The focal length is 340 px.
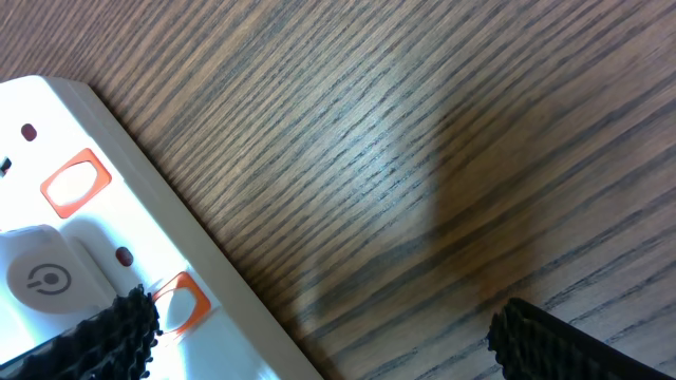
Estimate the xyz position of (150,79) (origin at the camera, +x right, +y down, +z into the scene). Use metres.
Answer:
(-0.071, -0.042, 0.131)

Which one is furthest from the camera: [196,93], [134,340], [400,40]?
[196,93]

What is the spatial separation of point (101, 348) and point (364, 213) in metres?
0.077

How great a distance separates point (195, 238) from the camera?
12.2 cm

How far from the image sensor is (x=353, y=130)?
0.368 feet

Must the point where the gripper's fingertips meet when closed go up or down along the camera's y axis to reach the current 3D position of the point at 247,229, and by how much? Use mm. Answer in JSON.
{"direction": "up", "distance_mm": 20}

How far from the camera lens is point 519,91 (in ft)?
0.322

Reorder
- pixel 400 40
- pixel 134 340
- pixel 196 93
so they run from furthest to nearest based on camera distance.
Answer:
1. pixel 196 93
2. pixel 400 40
3. pixel 134 340

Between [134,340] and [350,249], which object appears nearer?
[134,340]

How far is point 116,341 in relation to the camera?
0.248ft

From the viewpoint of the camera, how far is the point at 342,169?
11.5cm

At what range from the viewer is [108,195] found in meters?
0.114

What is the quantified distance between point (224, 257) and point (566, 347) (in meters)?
0.105

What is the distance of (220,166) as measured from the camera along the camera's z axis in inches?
4.99

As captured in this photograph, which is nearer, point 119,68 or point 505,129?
point 505,129

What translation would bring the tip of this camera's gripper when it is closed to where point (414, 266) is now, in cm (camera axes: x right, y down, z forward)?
(2.6, -0.9, 1.7)

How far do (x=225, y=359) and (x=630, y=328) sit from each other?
120 millimetres

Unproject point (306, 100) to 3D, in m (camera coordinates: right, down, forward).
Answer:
(-0.009, -0.029, 0.116)

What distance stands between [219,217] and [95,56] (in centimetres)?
8.3

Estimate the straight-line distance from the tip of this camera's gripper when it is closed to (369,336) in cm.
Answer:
3.1

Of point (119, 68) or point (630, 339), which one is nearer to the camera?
point (630, 339)

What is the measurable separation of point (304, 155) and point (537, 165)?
72mm

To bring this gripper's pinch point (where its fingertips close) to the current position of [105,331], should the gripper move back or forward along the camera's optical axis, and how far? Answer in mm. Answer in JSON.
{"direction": "back", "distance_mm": 23}

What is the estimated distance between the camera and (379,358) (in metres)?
0.118

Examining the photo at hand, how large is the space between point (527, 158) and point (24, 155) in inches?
6.47

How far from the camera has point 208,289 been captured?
11.1 cm

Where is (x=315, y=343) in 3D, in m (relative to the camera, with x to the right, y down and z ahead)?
(-0.007, 0.056, 0.124)
